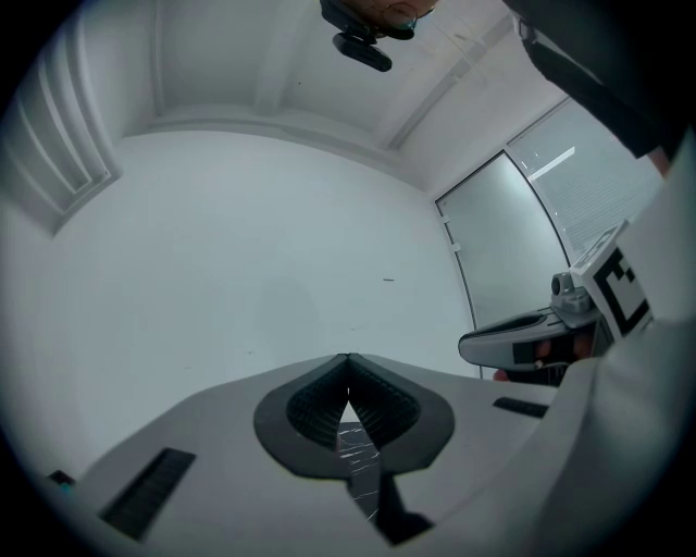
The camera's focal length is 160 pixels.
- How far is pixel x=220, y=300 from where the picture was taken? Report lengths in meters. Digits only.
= 0.570
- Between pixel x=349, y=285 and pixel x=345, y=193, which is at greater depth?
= pixel x=345, y=193
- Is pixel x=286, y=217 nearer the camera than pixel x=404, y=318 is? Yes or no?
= Yes
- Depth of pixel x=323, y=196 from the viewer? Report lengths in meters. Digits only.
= 0.958
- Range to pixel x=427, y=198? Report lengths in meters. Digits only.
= 1.583
